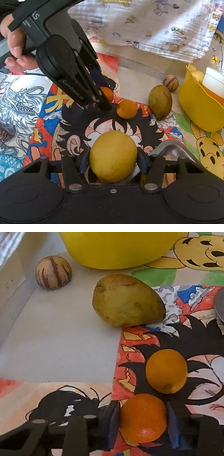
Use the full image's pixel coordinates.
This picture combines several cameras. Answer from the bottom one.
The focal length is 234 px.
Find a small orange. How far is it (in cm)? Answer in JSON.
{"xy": [143, 416], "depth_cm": 14.0}
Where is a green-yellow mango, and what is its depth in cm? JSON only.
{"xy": [127, 300], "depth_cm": 20.9}
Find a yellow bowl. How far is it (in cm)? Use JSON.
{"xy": [116, 238], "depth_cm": 25.2}
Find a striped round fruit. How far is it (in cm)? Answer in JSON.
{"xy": [53, 272], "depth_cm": 28.5}
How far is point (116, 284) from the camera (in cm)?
20.8
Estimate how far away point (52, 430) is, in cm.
9.6
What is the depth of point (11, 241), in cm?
20.9
